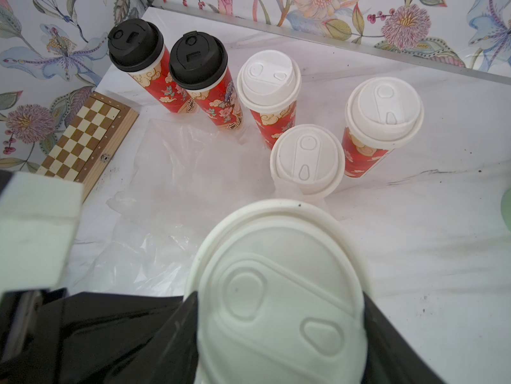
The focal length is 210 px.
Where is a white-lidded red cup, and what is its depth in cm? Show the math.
Position in the image: (384, 108)
Edges: (352, 92), (392, 149)
Span in the image = √((392 - 352)² + (149 - 92)²) = 70 px
Actual span ≈ 8.3 cm
Distance from the camera = focal length · actual span / span in the image = 210 · 8.3 / 70 = 24.9 cm
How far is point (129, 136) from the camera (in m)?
0.504
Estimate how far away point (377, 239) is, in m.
0.379
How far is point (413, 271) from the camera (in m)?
0.360
